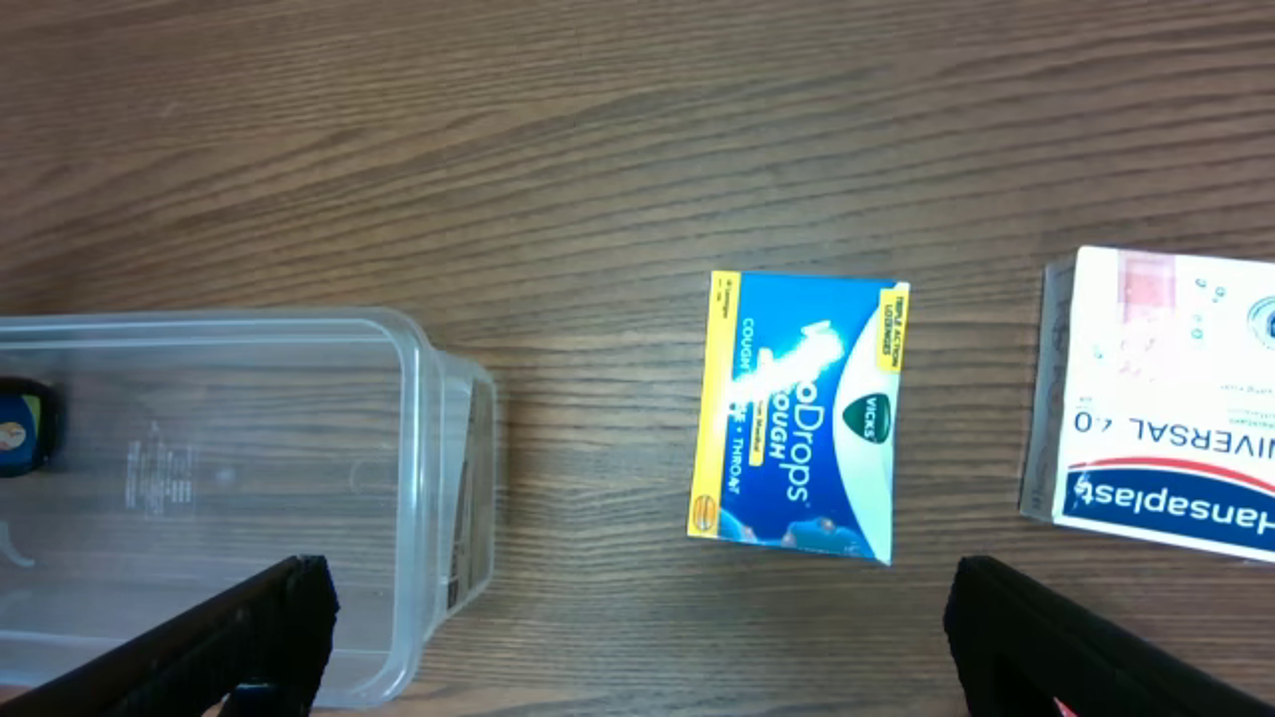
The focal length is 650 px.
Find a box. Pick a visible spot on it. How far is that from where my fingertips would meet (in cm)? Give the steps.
Where the fingertips would meet: pixel (630, 593), depth ≈ 9.5 cm
Box: pixel (807, 331), depth ≈ 26.6 cm
Forward = object depth - fingertip depth = 26.6 - 9.5 = 17.1 cm
Right of the fingertips ≈ 7.3 cm
Down from the fingertips ≈ -4.5 cm
Total distance = sqrt(forward^2 + right^2 + down^2) = sqrt(17.1^2 + 7.3^2 + (-4.5)^2) = 19.1 cm
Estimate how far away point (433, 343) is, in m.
0.33
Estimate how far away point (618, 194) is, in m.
0.32
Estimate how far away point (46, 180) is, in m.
0.38
